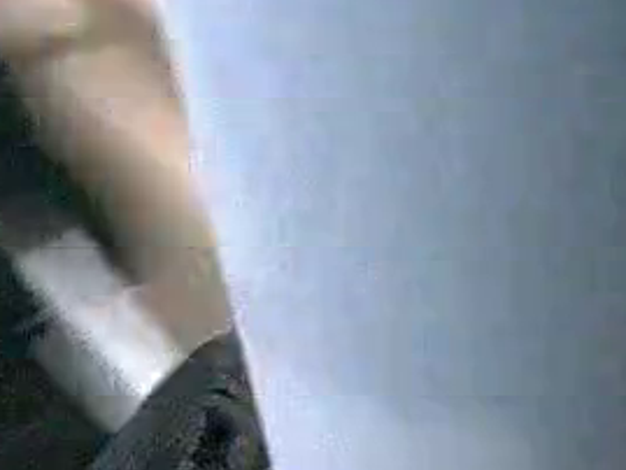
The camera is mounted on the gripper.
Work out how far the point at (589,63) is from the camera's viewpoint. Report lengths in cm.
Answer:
4.0
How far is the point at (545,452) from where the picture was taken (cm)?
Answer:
5.1
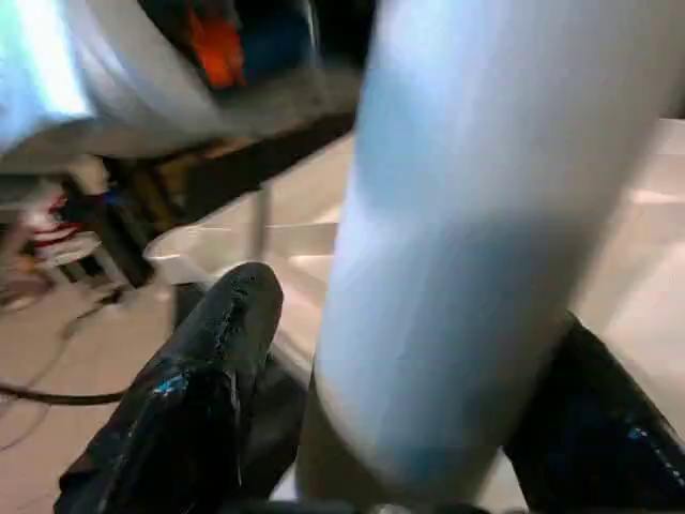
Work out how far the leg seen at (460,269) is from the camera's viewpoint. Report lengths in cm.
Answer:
5.7
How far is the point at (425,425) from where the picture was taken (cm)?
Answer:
6.8
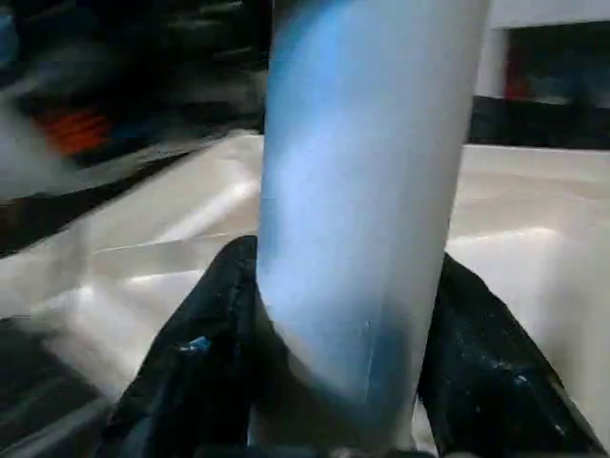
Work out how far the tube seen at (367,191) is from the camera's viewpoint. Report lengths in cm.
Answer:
6.2
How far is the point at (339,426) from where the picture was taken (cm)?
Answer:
7.6
